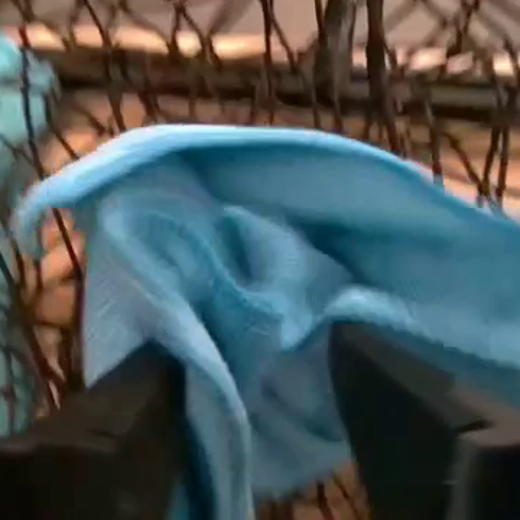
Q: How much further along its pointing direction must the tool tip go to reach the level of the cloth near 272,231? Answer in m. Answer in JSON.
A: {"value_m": 0.009}
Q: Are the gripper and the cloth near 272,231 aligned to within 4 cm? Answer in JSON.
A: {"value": true}
